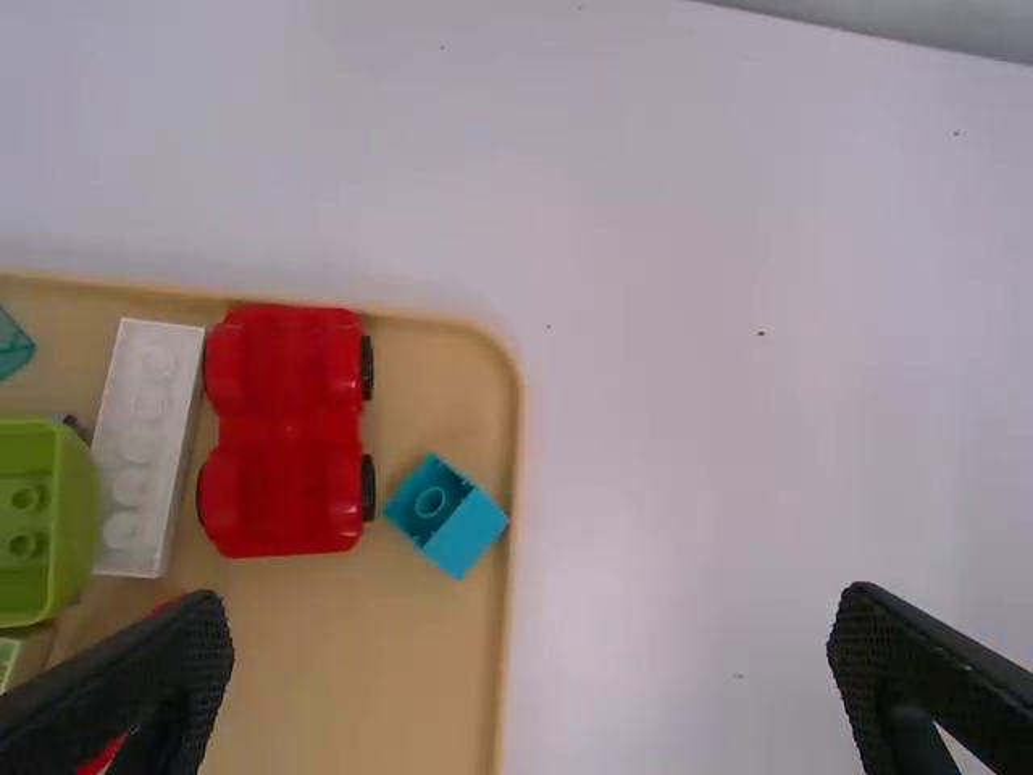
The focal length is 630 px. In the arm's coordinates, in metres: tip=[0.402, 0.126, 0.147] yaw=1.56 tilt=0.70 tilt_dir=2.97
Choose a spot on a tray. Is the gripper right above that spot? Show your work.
Tray: at (499, 640)
Going straight down, the gripper lands at: (477, 573)
Gap right in the image ≈ 0.009 m
Gap up in the image ≈ -0.027 m
Image right, in the arm's axes = (cos(yaw), sin(yaw)) = (cos(1.56), sin(1.56)) = (0.011, 1.000)
Image up, in the arm's axes = (-sin(yaw), cos(yaw)) = (-1.000, 0.011)
Move = gap right × image right + gap up × image up = 0.009 × (0.011, 1.000) + (-0.027) × (-1.000, 0.011) = (0.027, 0.009) m
New position = tip + move = (0.402, 0.126) + (0.027, 0.009) = (0.429, 0.135) m
Length of the move = √(0.027² + 0.009²) = 0.028 m
Lined up (within 0.02 m)? 0.028 ≥ 0.02, so no
